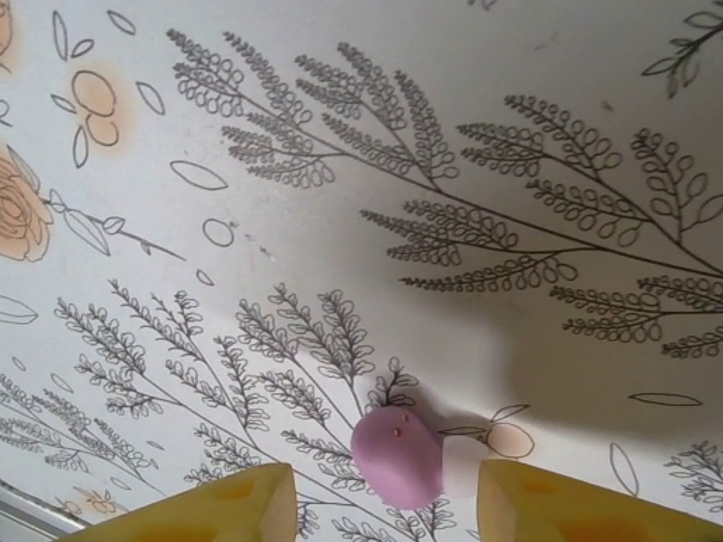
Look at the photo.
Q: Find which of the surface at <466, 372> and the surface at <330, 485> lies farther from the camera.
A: the surface at <330, 485>
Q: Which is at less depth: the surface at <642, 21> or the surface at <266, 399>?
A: the surface at <642, 21>
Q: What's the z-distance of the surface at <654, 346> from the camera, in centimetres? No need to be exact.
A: about 9 cm
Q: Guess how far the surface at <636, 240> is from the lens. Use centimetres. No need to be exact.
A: about 8 cm
